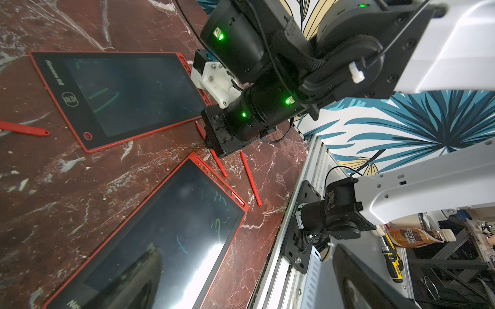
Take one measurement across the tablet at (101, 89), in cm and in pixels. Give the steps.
True size: about 22.6 cm
Edge pixels: (55, 104), (186, 62)
Size in the image = sqrt((186 - 55)^2 + (104 - 62)^2) = 138 px
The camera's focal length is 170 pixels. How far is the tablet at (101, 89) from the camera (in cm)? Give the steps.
Distance = focal length * true size / size in the image = 170 * 22.6 / 138 = 27.8 cm
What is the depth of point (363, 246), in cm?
51.8
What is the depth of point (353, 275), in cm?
7.7
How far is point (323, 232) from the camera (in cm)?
35.6
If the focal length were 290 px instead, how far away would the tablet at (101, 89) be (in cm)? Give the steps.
Distance = focal length * true size / size in the image = 290 * 22.6 / 138 = 47.5 cm
